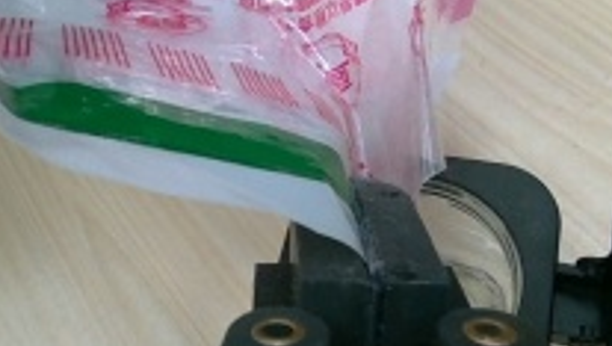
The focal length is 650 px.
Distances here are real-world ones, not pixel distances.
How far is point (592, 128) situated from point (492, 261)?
12.4 cm

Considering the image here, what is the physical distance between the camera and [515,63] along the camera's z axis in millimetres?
298

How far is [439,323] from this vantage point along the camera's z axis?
0.245ft

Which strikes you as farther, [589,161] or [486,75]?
[486,75]

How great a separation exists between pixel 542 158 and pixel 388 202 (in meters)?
0.19

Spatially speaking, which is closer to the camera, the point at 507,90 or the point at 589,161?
the point at 589,161

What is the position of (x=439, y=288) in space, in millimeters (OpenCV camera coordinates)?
(16, 14, 79)

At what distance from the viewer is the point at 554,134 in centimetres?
28.0

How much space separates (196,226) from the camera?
0.929ft

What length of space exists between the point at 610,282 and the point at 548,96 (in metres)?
0.14

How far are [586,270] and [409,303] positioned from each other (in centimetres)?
10.7

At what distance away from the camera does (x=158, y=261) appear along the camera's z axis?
27.8 cm

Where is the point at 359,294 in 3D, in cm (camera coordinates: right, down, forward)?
(0.7, 1.5, 8.0)

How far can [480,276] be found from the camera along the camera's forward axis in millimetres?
188

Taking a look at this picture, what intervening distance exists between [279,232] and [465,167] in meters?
0.11

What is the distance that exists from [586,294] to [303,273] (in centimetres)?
11.5

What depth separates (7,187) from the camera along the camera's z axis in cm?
30.7

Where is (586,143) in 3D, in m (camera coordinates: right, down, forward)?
(0.119, -0.012, 0.276)

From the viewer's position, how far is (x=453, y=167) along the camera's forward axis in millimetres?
188

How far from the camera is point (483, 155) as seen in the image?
0.28 meters
